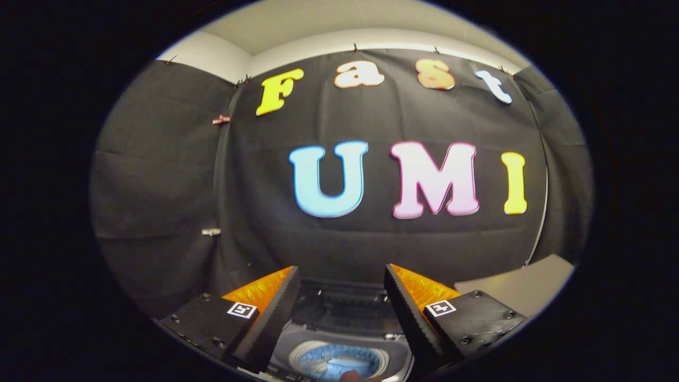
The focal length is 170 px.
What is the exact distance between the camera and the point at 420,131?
1.891 ft

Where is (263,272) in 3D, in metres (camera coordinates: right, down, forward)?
(-0.416, 0.439, 0.753)

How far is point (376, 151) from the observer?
0.618m

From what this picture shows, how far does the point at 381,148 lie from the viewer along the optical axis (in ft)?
2.013

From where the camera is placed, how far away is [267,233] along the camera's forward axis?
2.393ft

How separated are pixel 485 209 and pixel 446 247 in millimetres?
233

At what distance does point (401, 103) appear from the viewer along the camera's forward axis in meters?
0.591

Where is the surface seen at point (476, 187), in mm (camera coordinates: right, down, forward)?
(499, -47, 521)

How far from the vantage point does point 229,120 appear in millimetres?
797

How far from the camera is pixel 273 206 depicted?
71.7 cm

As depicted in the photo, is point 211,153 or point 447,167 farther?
point 211,153

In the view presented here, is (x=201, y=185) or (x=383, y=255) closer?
(x=383, y=255)

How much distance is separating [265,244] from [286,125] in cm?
64.9

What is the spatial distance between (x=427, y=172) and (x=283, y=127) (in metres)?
0.665

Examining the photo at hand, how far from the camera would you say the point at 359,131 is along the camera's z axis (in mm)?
633

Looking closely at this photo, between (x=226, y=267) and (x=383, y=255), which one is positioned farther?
(x=226, y=267)

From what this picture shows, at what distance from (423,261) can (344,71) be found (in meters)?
1.051

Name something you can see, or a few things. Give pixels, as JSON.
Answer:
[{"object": "drum", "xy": [339, 362]}, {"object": "washer", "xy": [339, 339]}]
